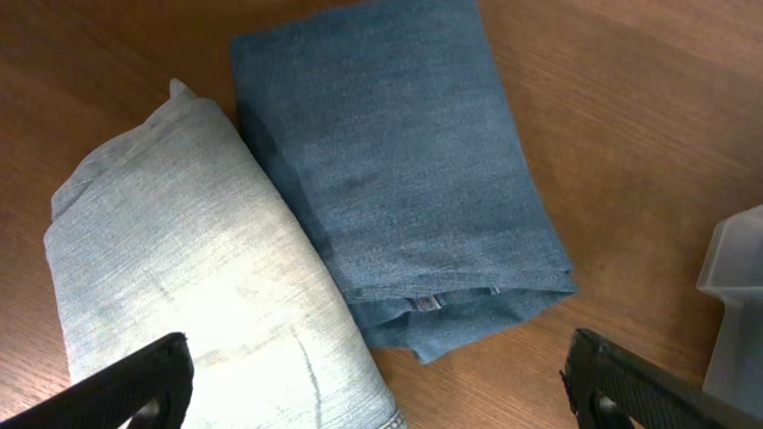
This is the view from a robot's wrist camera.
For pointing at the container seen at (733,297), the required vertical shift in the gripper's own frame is down.
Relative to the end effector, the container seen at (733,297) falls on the right.
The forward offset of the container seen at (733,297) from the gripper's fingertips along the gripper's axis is 5.5 inches.
